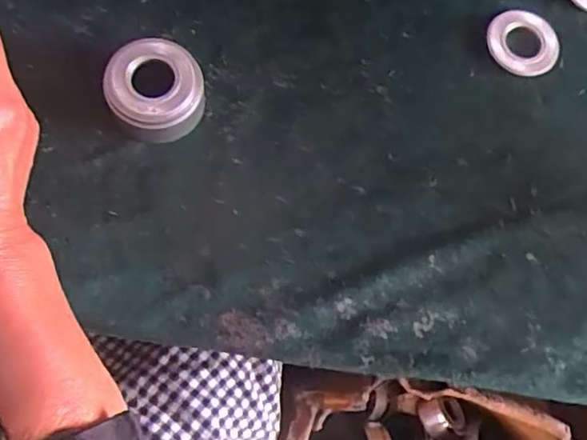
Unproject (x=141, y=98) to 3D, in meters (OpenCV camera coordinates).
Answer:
(-0.103, -0.083, 0.418)

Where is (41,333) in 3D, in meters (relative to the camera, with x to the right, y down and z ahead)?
(-0.129, 0.058, 0.316)

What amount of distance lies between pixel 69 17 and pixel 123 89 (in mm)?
99

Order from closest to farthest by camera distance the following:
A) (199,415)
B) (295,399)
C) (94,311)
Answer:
1. (94,311)
2. (199,415)
3. (295,399)

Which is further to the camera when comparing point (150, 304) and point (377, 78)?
point (377, 78)

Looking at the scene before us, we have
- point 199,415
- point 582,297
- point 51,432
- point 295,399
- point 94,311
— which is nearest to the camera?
point 51,432

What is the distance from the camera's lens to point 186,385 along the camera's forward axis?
50.7 cm

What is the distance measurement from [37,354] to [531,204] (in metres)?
0.349

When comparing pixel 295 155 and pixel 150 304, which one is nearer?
pixel 150 304

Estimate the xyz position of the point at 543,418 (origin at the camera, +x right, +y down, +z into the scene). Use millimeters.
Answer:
(296, 234, 730)

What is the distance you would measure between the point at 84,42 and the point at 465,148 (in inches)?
11.87

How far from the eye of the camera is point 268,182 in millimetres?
447

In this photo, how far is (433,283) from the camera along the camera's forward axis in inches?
17.19

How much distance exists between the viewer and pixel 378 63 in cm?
48.2

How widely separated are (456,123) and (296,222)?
151mm

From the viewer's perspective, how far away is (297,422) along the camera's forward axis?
754mm

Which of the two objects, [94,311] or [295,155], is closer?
[94,311]

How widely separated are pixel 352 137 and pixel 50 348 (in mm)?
256

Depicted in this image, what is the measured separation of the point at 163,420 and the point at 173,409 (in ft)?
0.037

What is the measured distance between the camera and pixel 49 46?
46.1 centimetres

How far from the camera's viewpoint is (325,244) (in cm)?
44.1

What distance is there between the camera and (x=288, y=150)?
0.455m

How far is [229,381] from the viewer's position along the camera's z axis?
0.525 m
